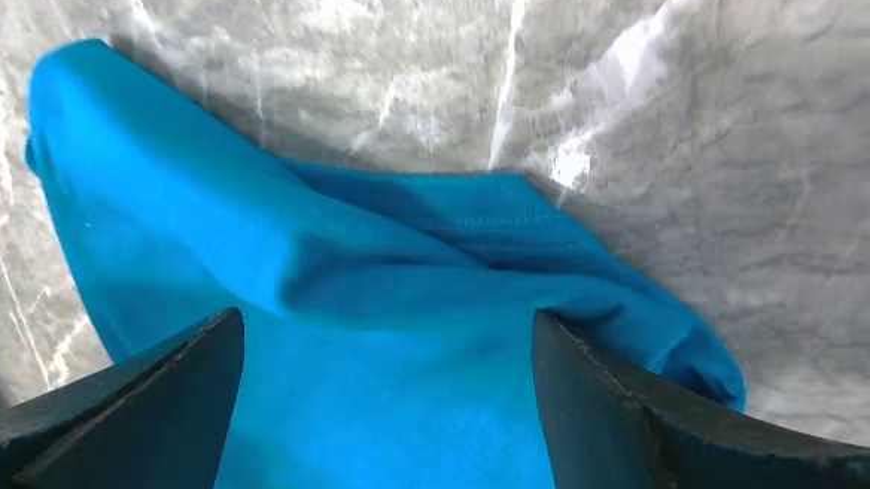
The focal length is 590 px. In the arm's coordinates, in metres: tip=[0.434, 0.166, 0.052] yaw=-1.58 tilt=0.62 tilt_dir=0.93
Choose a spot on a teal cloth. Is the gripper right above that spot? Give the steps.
Teal cloth: at (385, 477)
Going straight down, the gripper lands at: (393, 314)
Error right in the image ≈ -0.010 m
Error up in the image ≈ -0.079 m
Image right, in the arm's axes = (cos(yaw), sin(yaw)) = (cos(-1.58), sin(-1.58)) = (-0.009, -1.000)
Image up, in the arm's axes = (-sin(yaw), cos(yaw)) = (1.000, -0.009)
Move = error right · image right + error up · image up = -0.010 · (-0.009, -1.000) + (-0.079) · (1.000, -0.009) = (-0.079, 0.011) m
Target = tip + move = (0.434, 0.166) + (-0.079, 0.011) = (0.355, 0.177) m
Distance to move = √((-0.079)² + 0.011²) = 0.080 m
Lined up (within 0.02 m)? 0.080 ≥ 0.02, so no
